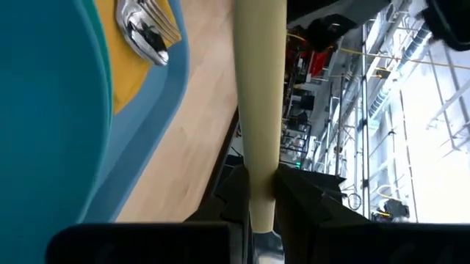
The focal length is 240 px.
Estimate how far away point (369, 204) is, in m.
3.734
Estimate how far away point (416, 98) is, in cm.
360.7
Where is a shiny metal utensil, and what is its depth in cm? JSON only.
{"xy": [137, 25], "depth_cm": 20.4}
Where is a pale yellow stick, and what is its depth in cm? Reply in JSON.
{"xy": [260, 14], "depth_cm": 6.9}
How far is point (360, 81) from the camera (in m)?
4.327
